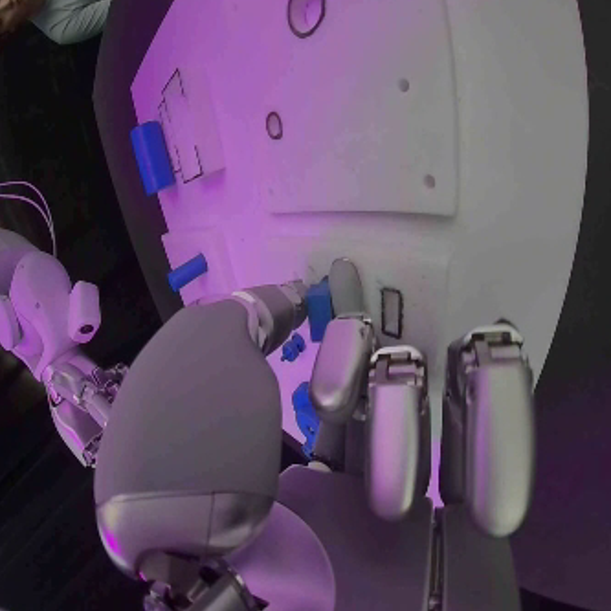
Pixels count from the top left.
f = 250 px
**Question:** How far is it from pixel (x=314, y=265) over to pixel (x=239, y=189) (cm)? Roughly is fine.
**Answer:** About 8 cm, straight-line.

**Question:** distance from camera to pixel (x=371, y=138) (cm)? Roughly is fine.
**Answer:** 10 cm.

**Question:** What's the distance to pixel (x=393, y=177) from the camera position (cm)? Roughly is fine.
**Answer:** It's roughly 10 cm from the lens.

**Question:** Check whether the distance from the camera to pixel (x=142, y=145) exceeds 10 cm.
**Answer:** yep

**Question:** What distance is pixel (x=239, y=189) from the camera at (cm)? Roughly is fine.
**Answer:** Depth: 17 cm.

